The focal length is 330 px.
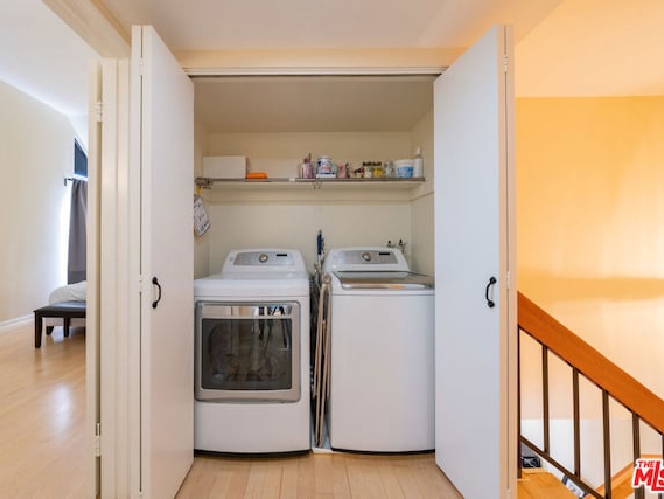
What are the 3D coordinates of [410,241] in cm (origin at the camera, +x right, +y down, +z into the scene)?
(61, -6, 260)

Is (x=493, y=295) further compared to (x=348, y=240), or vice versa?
(x=348, y=240)

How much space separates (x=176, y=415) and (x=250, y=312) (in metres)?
0.55

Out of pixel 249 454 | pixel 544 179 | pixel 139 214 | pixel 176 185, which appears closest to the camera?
pixel 139 214

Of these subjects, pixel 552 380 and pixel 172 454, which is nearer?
pixel 172 454

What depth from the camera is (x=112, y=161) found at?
131cm

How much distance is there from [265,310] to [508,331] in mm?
1085

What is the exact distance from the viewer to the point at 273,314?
5.52ft

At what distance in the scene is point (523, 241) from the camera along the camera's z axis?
2.38 metres

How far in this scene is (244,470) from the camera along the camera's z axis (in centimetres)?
160

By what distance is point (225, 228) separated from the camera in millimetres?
2538

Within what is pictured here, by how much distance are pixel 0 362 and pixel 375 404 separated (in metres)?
3.40

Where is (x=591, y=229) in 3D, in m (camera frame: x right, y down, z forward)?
(1.83, -0.14, 2.41)

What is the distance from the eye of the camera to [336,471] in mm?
1621

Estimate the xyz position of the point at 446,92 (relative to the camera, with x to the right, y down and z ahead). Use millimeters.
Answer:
(547, -754, 1605)

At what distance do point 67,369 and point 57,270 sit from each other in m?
2.81

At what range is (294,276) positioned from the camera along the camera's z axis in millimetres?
2039

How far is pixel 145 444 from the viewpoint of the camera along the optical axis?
118 cm

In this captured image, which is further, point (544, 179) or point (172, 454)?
point (544, 179)

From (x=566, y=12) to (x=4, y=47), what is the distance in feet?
14.6

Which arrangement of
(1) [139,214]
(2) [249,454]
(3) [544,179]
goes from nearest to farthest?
(1) [139,214] → (2) [249,454] → (3) [544,179]

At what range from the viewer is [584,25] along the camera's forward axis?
5.27 feet

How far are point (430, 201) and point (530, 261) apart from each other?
0.87 meters
